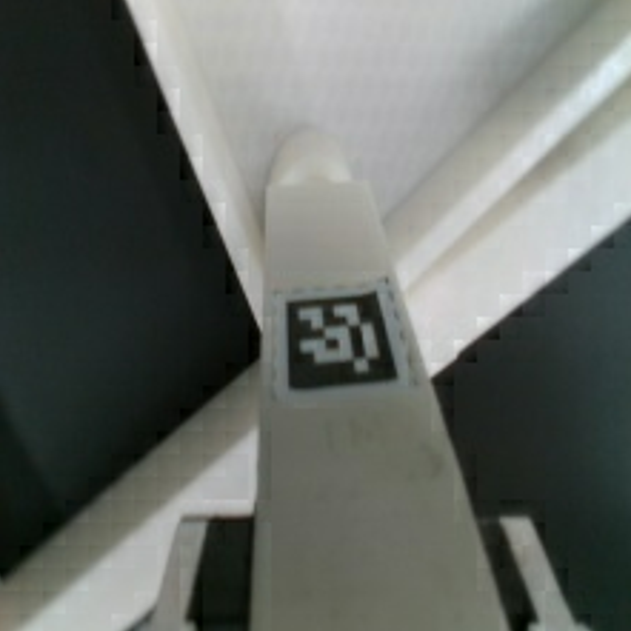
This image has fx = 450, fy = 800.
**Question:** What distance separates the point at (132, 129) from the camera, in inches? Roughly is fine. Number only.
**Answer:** 6

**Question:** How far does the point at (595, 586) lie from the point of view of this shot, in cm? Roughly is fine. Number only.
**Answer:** 24

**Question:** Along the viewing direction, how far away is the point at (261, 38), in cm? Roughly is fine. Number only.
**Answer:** 16

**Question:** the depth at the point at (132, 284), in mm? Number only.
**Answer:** 177

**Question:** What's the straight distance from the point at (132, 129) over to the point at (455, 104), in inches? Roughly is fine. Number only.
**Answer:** 5

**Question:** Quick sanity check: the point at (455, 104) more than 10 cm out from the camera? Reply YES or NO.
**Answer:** YES.

